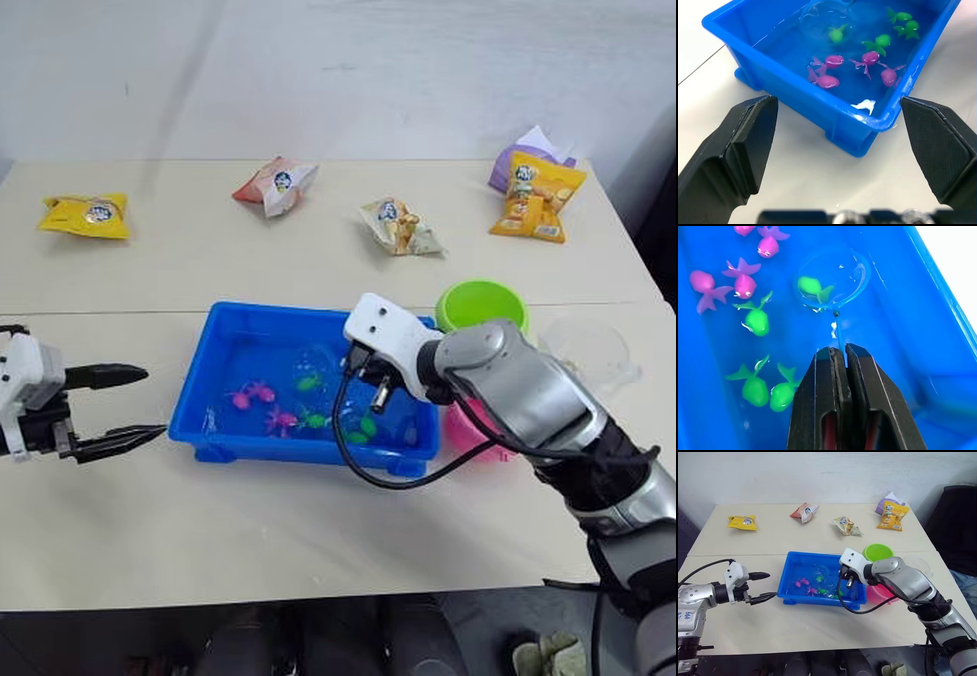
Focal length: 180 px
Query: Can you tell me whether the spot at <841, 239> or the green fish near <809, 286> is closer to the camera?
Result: The green fish near <809, 286>.
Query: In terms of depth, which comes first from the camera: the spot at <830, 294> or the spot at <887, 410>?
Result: The spot at <887, 410>.
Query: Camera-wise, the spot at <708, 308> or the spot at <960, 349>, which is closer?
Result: The spot at <960, 349>.
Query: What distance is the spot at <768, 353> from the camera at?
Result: 159 millimetres.
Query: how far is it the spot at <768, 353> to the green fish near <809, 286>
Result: 69 millimetres.
